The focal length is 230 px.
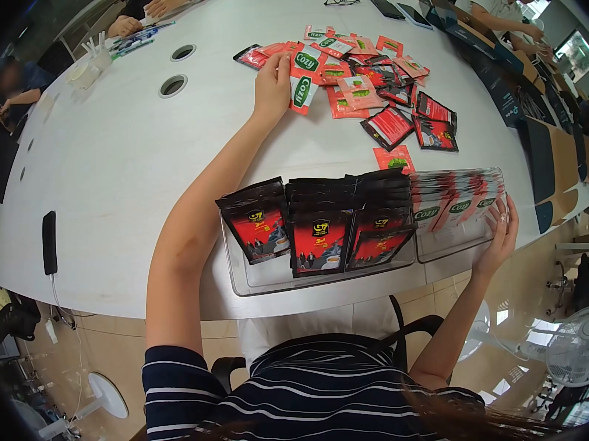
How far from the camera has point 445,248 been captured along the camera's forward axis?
0.30 meters

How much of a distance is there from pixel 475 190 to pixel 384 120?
0.19 meters

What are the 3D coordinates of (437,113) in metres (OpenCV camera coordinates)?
(0.274, -0.209, 0.336)

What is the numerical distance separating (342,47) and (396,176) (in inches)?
13.09

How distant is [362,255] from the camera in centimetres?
24.2

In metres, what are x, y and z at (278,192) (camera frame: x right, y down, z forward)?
(-0.015, -0.027, 0.214)

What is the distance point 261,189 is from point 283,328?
356 mm

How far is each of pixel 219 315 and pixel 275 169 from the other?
0.22 meters

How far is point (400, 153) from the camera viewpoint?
31.8 centimetres

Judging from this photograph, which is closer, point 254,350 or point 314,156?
point 314,156

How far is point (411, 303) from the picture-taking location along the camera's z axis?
0.97m

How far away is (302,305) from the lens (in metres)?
0.29

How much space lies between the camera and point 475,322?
931 mm

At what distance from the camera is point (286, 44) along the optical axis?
1.164 ft

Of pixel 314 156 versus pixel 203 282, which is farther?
pixel 314 156

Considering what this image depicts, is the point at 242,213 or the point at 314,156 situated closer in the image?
the point at 242,213

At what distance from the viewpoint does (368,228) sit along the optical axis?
23.0 cm

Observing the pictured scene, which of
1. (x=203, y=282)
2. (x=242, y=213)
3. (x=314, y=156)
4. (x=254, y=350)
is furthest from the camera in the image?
(x=254, y=350)

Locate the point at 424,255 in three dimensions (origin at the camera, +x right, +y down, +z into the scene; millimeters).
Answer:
(193, 53, 295)

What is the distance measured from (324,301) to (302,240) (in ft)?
0.34

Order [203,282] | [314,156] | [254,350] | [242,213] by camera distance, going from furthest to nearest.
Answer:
[254,350] → [314,156] → [203,282] → [242,213]

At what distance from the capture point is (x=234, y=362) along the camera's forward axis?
46.0 centimetres

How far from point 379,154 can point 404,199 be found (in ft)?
0.41
